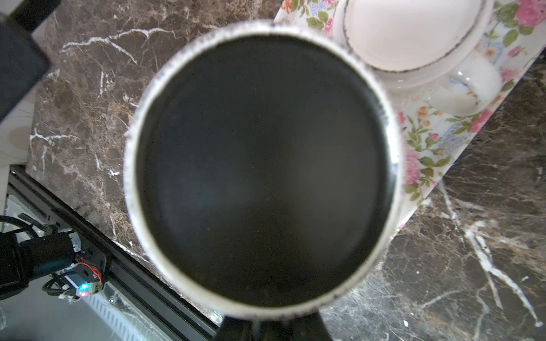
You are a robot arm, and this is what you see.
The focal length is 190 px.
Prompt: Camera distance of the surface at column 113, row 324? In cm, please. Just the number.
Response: 33.1

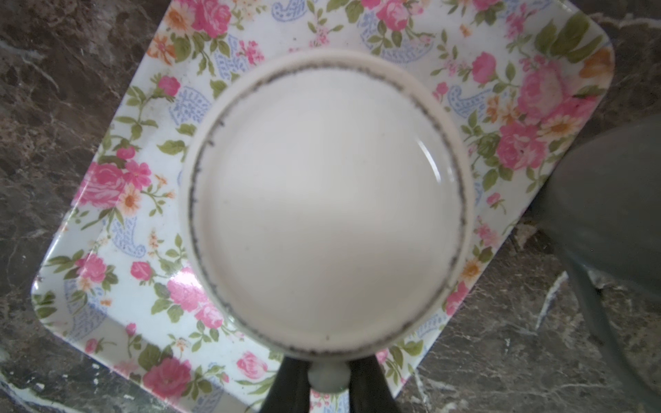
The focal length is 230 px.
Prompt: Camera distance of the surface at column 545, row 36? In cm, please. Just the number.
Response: 12.9

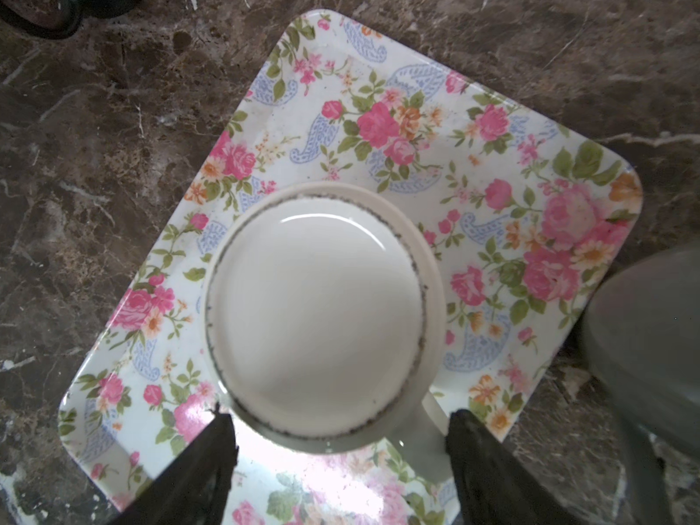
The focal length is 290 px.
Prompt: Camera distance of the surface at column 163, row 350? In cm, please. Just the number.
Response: 18.6

